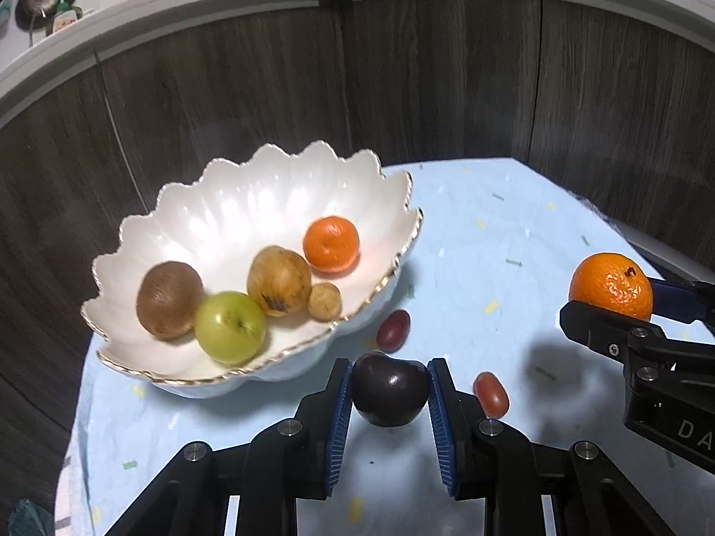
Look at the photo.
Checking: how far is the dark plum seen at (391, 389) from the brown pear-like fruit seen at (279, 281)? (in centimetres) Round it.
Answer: 12
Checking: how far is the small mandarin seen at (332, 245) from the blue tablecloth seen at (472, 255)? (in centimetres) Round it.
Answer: 12
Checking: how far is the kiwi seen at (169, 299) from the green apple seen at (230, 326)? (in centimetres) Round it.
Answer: 6
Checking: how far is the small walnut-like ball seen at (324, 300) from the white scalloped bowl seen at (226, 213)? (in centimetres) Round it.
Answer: 19
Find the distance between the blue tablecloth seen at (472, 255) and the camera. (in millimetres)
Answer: 277
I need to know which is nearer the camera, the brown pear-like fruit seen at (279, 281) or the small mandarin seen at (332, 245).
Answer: brown pear-like fruit
